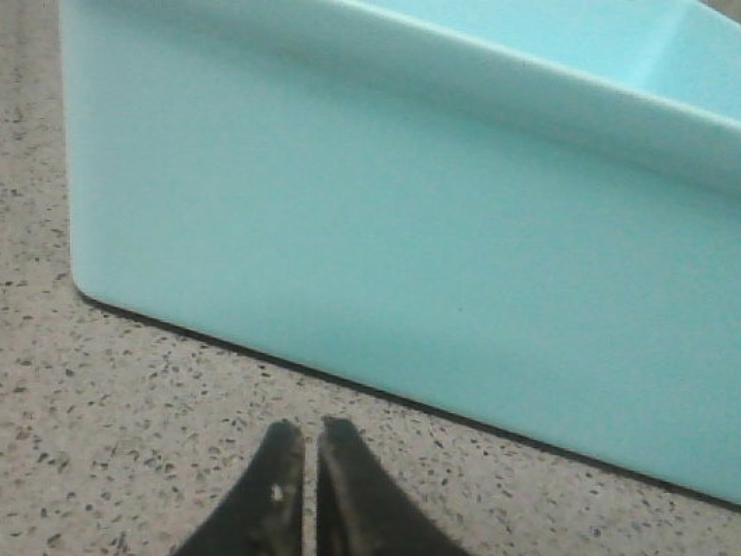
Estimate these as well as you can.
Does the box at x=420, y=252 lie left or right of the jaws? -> Right, as far as I can tell.
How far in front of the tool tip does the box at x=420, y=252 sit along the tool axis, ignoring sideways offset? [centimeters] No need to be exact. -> Around 6 centimeters forward.
